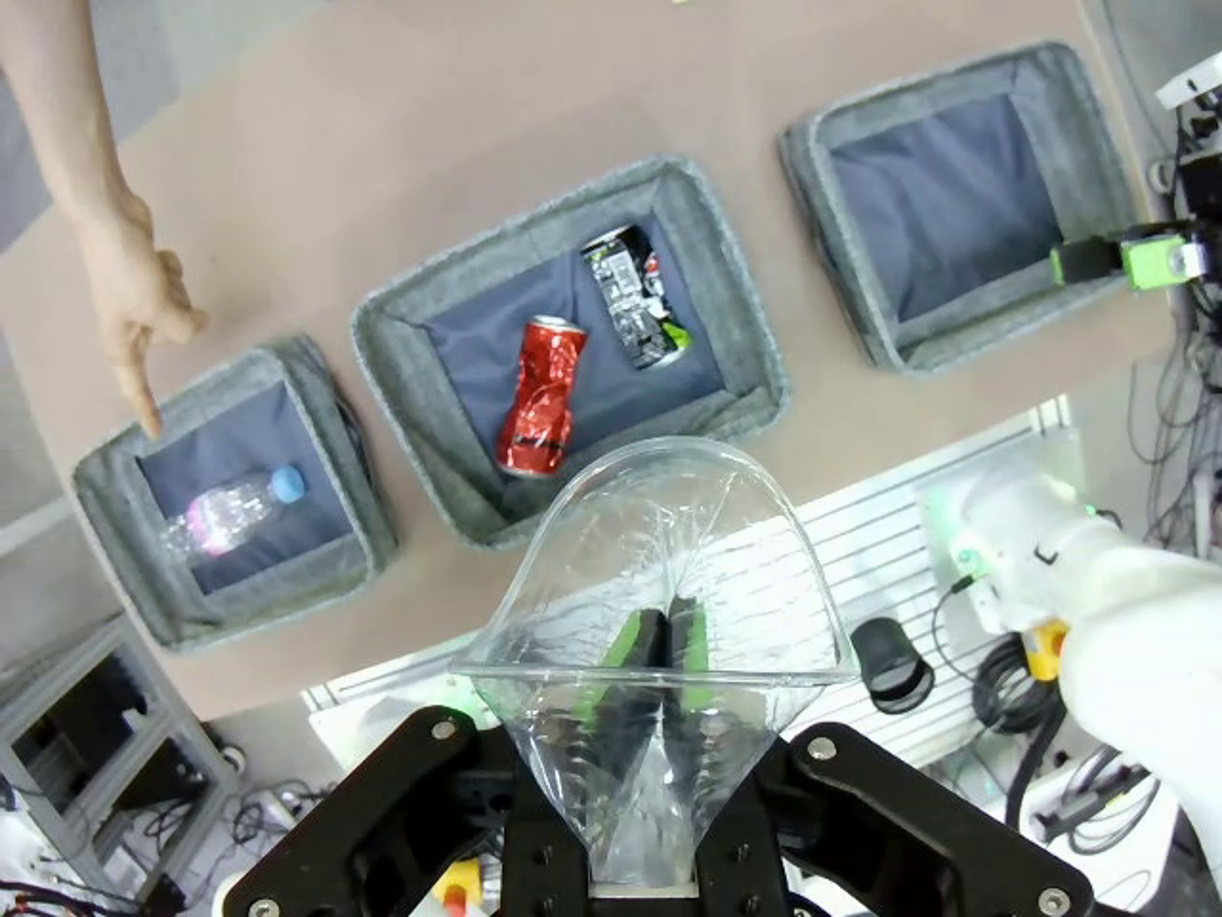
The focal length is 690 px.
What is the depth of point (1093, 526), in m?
0.580
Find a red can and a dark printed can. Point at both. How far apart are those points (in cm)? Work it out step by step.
Red can: pixel (531, 438), depth ~ 54.5 cm
Dark printed can: pixel (621, 258), depth ~ 50.4 cm
Gap across the image ~ 15.1 cm
Depth gap = 54.5 - 50.4 = 4.1 cm
Total distance = sqrt(gap across the image**2 + depth gap**2) = sqrt(15.1**2 + 4.1**2) = 15.6 cm
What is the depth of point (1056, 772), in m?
0.793
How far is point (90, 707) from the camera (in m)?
1.337
